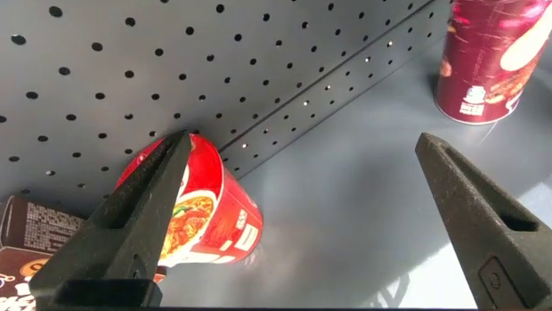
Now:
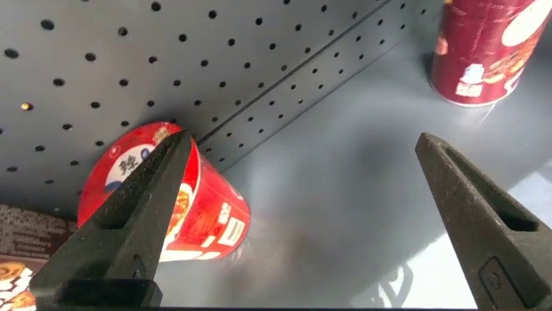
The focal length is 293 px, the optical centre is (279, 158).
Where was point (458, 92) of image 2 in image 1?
[461, 110]
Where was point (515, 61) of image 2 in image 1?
[514, 84]
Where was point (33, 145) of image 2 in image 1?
[71, 152]
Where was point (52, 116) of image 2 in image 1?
[91, 126]
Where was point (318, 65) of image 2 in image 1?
[330, 83]
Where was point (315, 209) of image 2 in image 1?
[325, 218]
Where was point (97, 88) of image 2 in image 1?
[132, 102]
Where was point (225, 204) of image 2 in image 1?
[242, 211]
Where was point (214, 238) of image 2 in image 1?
[231, 242]
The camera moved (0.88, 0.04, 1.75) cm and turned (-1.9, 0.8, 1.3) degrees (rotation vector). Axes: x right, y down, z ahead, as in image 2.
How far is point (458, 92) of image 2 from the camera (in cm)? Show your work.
Match in image 1: (461, 110)
Lens distortion: small
Without the rotation = (461, 110) rotated by (1.9, -0.8, -1.3) degrees = (455, 96)
Parallax in y = 96 - 92 = 4 px, too small to triangulate
Depth ≈ 23.5 cm
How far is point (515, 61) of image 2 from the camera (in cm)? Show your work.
Match in image 1: (514, 84)
Lens distortion: small
Without the rotation = (514, 84) rotated by (1.9, -0.8, -1.3) degrees = (508, 69)
Parallax in y = 69 - 61 = 8 px, too small to triangulate
Depth ≈ 20.1 cm
